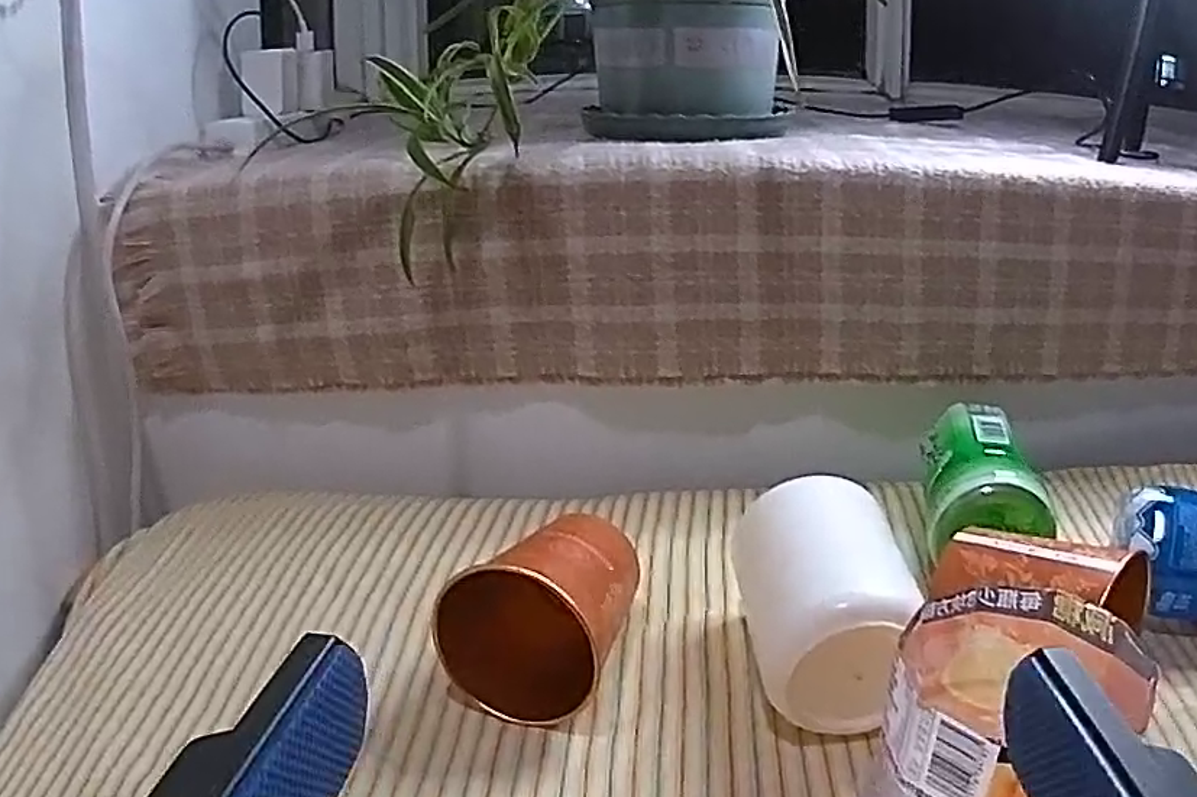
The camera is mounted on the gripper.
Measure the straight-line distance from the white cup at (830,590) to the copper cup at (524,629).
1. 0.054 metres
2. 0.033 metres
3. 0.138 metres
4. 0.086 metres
3
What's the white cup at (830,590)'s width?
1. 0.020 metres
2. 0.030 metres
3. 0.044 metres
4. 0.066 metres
4
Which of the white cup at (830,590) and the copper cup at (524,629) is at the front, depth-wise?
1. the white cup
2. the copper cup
1
